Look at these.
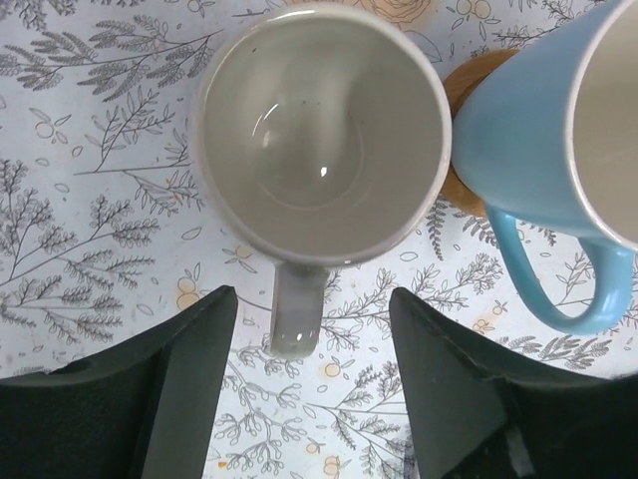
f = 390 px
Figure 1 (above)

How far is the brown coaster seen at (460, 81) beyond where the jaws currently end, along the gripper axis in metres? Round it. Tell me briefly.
Something like 0.11 meters.

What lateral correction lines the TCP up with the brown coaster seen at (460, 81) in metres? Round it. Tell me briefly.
0.08 meters right to line up with the brown coaster seen at (460, 81).

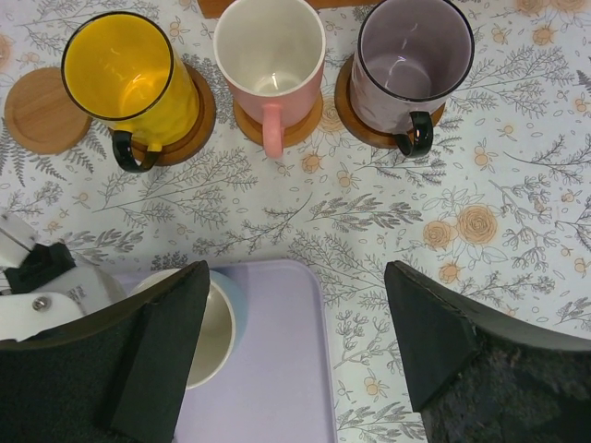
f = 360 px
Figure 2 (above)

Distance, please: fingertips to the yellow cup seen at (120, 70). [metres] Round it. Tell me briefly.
It's 0.29 meters.

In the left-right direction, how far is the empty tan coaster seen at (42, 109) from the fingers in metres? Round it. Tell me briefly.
0.26 meters left, more or less.

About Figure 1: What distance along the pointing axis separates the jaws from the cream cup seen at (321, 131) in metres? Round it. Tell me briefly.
0.07 meters forward.

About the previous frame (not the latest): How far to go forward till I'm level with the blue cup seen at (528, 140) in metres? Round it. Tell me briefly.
About 0.03 meters.

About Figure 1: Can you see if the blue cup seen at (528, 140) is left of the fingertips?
no

